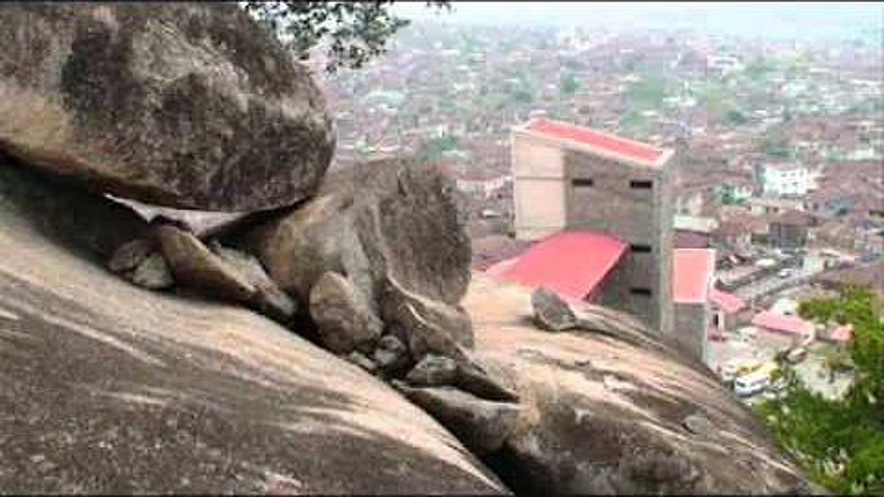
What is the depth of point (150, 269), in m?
9.273
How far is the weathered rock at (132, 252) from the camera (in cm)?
943.0
